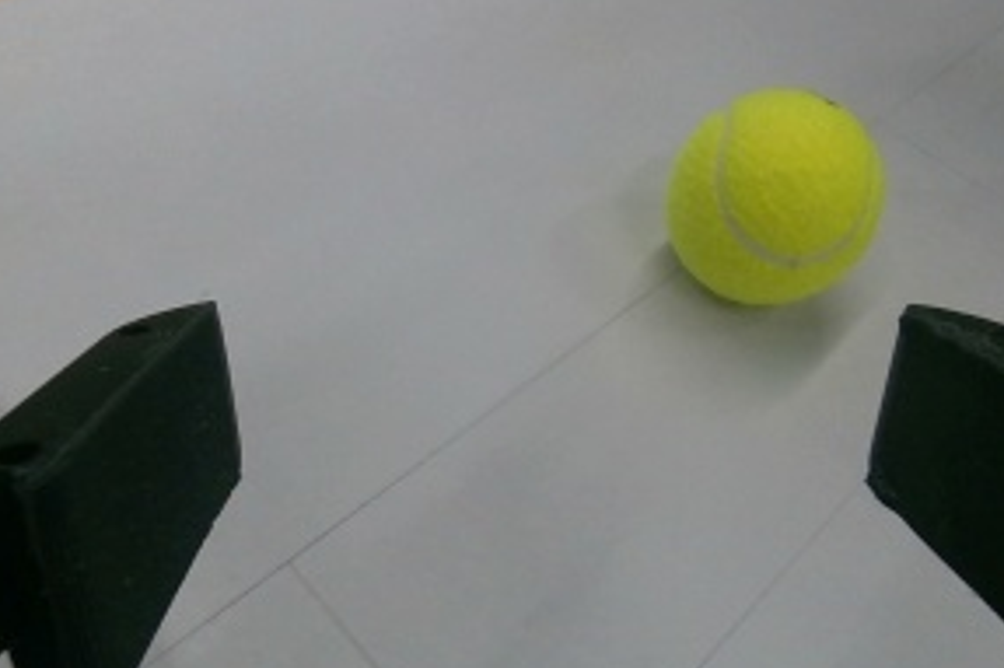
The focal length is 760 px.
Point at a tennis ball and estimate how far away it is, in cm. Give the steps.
Position in the image: (778, 173)
Endpoints: (669, 197), (883, 197)
Span in pixels = 883 - 669 = 214 px
Physical span ~ 6.3 cm
Depth = focal length * physical span / span in pixels = 760 * 6.3 / 214 = 22.4 cm
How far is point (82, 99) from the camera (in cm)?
29.2
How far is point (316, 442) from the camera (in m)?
0.219
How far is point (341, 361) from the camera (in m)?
0.236
